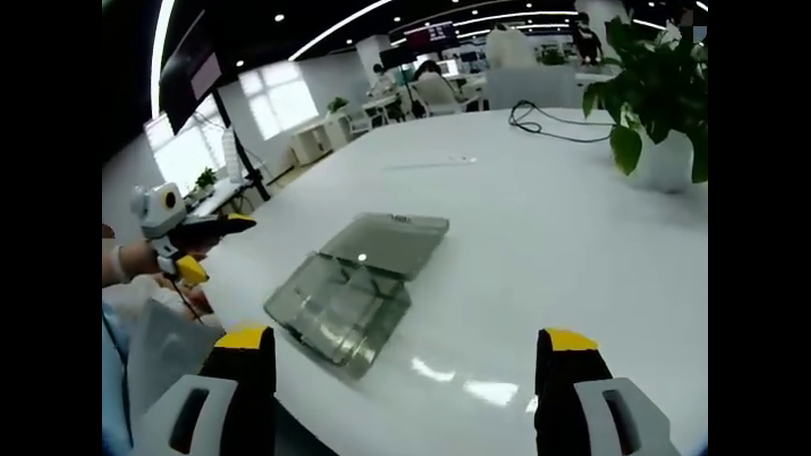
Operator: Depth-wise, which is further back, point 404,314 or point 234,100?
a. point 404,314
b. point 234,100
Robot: b.
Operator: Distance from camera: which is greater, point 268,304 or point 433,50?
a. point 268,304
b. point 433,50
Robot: b.
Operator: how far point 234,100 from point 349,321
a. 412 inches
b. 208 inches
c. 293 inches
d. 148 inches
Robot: b.
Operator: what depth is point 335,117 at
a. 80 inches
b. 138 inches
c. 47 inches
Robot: b.
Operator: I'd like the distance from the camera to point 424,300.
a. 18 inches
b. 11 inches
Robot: b.
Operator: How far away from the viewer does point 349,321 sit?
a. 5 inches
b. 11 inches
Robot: b.
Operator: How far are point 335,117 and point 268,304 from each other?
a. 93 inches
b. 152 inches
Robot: b.
